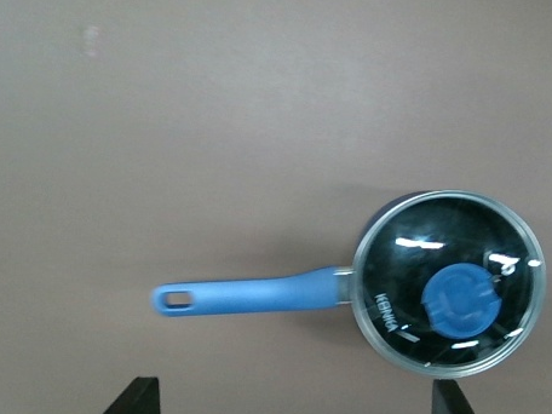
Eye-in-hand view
would moving the lid left put more distance between it and the gripper? (Y/N) N
From the camera's view, compared with the lid, is the handle right or left? left
